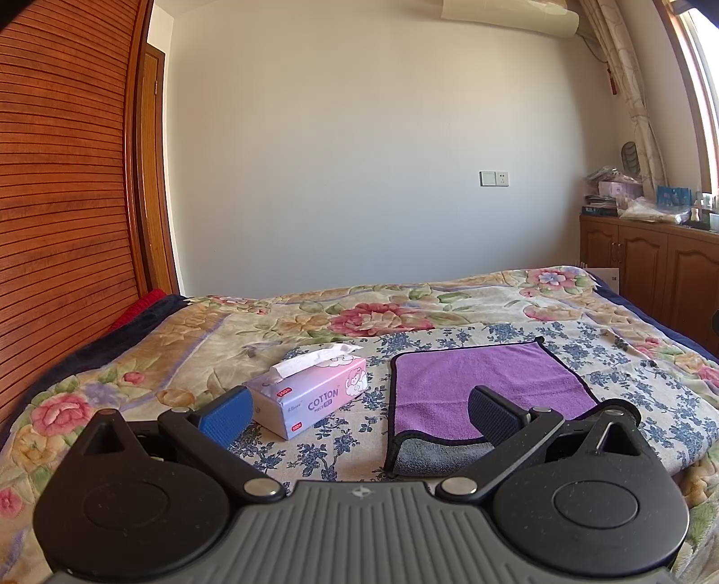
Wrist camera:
The surface at [327, 104] has a depth from the camera of 1.60 m.
In camera coordinates, the surface at [269, 58] has a depth of 1.50 m.
From the lens, the surface at [619, 381] is about 0.40 m away.
From the viewpoint of this photo, the surface at [128, 433] is 0.07 m away.
